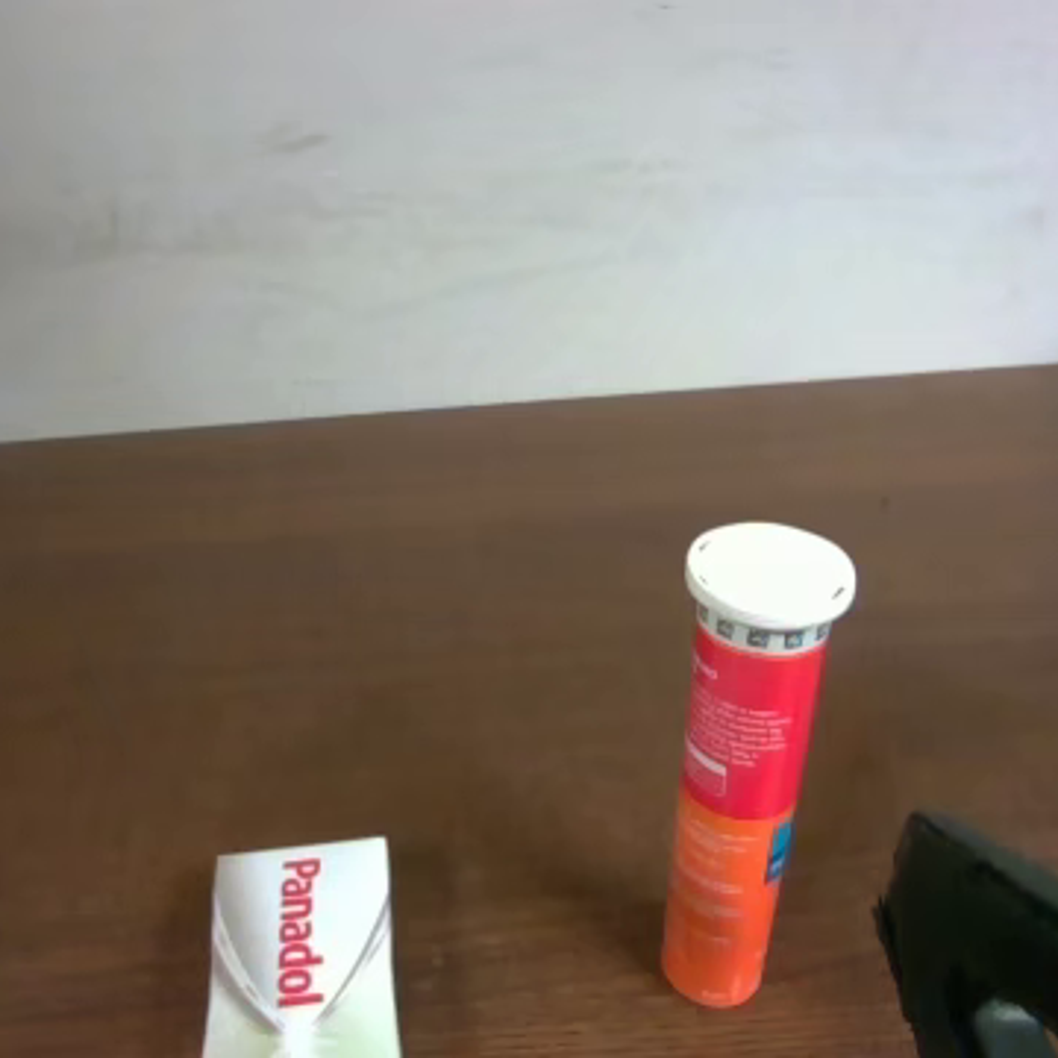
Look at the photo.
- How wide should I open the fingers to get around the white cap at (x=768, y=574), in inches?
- Approx. 1.3 inches.
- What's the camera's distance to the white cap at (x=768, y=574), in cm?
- Approx. 20.0 centimetres.
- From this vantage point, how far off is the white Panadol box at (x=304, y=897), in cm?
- Approx. 26.2 centimetres.
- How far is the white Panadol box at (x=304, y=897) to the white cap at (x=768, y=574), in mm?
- Approx. 153 millimetres.
